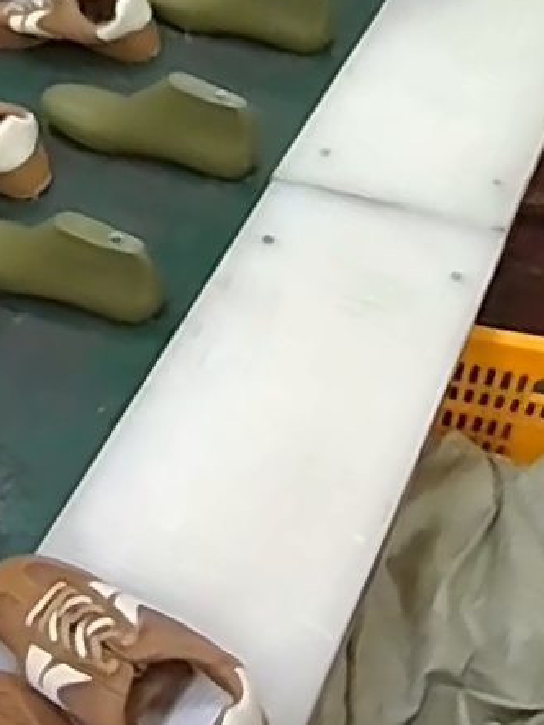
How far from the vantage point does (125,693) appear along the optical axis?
60.4 cm

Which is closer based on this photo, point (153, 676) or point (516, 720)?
point (153, 676)

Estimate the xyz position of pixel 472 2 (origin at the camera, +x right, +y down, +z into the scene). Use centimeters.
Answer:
(24.4, -44.0, 130.1)

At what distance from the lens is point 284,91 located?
127.4 centimetres

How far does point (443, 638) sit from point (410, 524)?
0.13 m

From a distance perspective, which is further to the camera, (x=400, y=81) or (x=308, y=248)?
(x=400, y=81)

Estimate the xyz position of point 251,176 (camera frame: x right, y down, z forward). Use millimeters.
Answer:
(-24, -206, 1133)

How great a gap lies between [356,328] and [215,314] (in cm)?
13.1

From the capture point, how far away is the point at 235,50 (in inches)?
51.72

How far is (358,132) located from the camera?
3.649 ft

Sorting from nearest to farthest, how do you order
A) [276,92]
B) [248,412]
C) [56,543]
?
[56,543], [248,412], [276,92]

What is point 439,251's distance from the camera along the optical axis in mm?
987

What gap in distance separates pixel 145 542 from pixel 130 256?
0.29 metres

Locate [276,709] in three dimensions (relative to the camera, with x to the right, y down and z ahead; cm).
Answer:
(0.3, 23.9, 66.7)

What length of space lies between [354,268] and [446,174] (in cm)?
16.4

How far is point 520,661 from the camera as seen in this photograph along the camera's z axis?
87.8cm

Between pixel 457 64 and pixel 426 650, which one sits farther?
pixel 457 64

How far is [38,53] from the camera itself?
4.249 ft

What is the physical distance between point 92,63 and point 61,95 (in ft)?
0.59

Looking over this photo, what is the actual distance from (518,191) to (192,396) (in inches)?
16.10

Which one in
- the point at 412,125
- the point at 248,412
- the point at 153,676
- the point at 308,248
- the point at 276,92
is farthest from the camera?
the point at 276,92

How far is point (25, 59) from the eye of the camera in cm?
129.9

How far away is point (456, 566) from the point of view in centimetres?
93.6
